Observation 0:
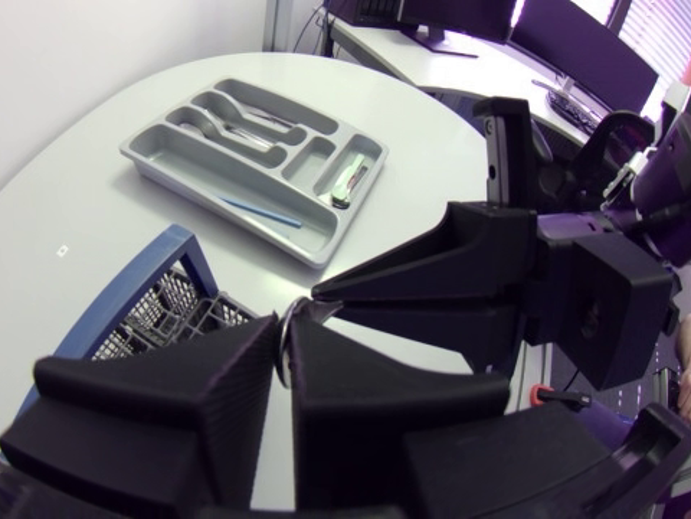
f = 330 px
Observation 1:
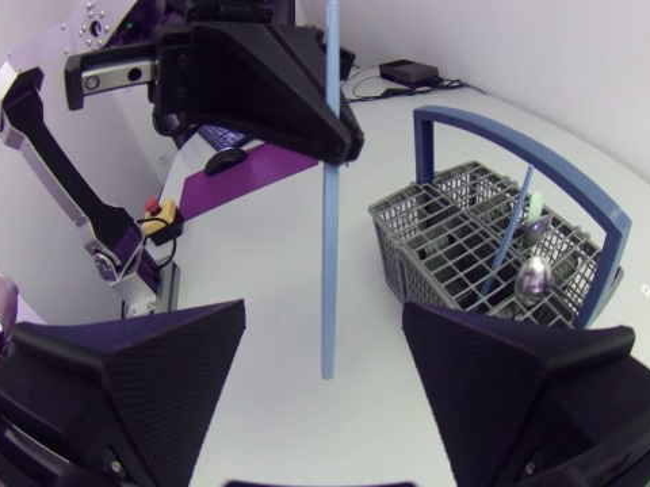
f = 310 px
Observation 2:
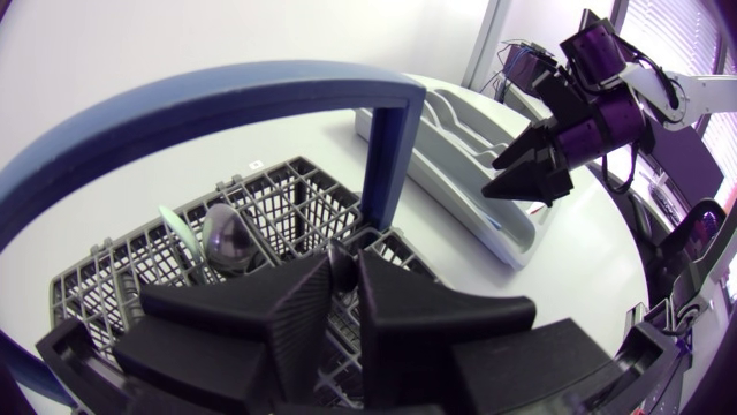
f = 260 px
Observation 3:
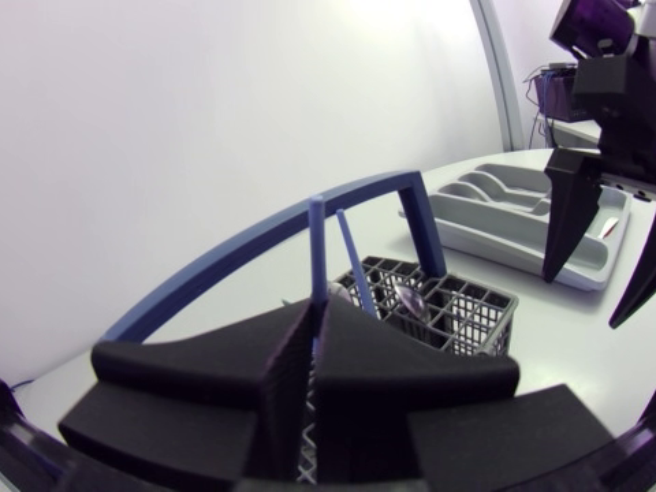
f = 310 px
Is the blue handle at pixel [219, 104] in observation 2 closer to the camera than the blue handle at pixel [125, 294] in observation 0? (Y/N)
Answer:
Y
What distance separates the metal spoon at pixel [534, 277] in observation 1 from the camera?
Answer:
~6.8 inches
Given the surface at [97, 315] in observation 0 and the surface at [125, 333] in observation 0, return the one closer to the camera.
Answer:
the surface at [97, 315] in observation 0
